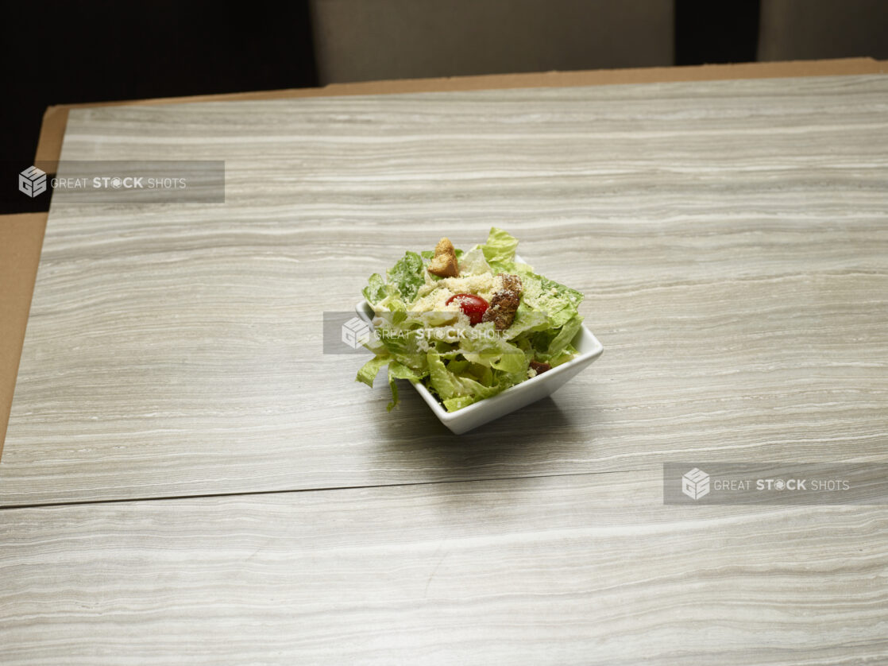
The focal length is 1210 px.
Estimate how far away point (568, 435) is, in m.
0.832
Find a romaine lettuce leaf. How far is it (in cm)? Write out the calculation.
Position in the image: (550, 298)
Edges: (519, 275), (576, 315)
Size in the image = √((576 − 519)² + (315 − 275)²) = 70 px
True size ≈ 4.6 cm
Depth = focal length × true size / size in the image = 1210 × 4.6 / 70 = 79.5 cm
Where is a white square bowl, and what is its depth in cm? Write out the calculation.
Position in the image: (511, 393)
Edges: (419, 393), (600, 354)
Size in the image = √((600 − 419)² + (393 − 354)²) = 185 px
True size ≈ 12.2 cm
Depth = focal length × true size / size in the image = 1210 × 12.2 / 185 = 79.8 cm
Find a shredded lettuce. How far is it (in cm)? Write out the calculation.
Position in the image: (476, 350)
Edges: (367, 345), (580, 316)
Size in the image = √((580 − 367)² + (345 − 316)²) = 215 px
True size ≈ 14.2 cm
Depth = focal length × true size / size in the image = 1210 × 14.2 / 215 = 79.9 cm
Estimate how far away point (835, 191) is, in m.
1.001
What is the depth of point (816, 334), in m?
0.894
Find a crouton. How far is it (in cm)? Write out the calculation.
Position in the image: (504, 303)
Edges: (495, 327), (515, 275)
Size in the image = √((515 − 495)² + (327 − 275)²) = 56 px
True size ≈ 3.7 cm
Depth = focal length × true size / size in the image = 1210 × 3.7 / 56 = 79.9 cm
